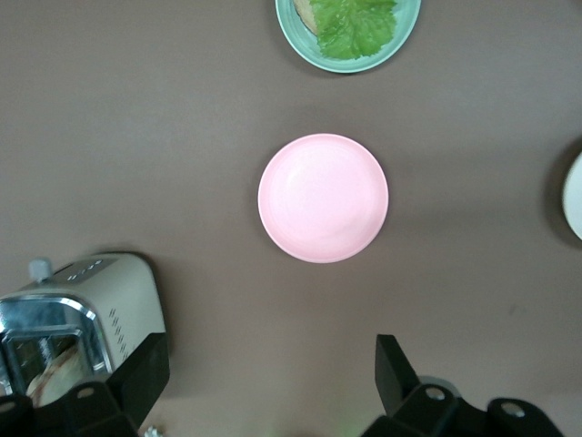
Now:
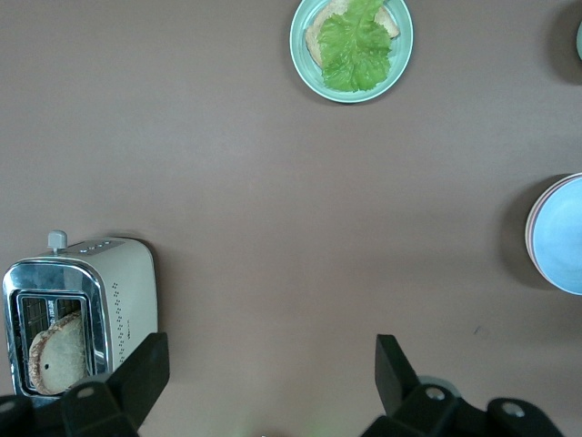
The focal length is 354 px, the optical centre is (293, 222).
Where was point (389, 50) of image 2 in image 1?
[394, 4]
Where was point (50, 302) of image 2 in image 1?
[42, 341]
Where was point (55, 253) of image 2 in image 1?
[40, 285]
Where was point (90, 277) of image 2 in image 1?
[82, 308]
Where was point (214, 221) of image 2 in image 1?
[213, 224]
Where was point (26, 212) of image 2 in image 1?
[6, 236]
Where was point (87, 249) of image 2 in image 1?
[77, 274]
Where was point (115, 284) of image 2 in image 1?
[112, 310]
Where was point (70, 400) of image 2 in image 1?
on the gripper
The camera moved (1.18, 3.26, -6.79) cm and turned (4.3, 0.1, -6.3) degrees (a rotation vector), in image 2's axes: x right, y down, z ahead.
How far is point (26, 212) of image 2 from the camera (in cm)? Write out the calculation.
In image 1: (6, 236)
Lens distortion: small
Without the rotation = (6, 236) rotated by (-4.3, -0.1, 6.3) degrees = (3, 231)
Disparity in x = 3 - 26 = -23 px
Pixels from centre = 3 - 293 = -290 px
Depth = (focal length × move right - pixels from centre × move ahead) / disparity = (354 × 1.18 - (-290) × (-6.79)) / (-23) = (417.72 - 1969.1) / (-23) = -1551.38 / (-23) = 67.5 cm
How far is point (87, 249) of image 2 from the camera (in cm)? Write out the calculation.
In image 1: (77, 274)
Lens distortion: small
Without the rotation = (77, 274) rotated by (-4.3, -0.1, 6.3) degrees = (68, 277)
Disparity in y = 277 - 249 = 28 px
Pixels from centre = 277 - 222 = 55 px
Depth = (focal length × move down - pixels from centre × move ahead) / disparity = (354 × 3.26 - 55 × (-6.79)) / 28 = (1154.04 - (-373.45)) / 28 = 1527.49 / 28 = 54.6 cm
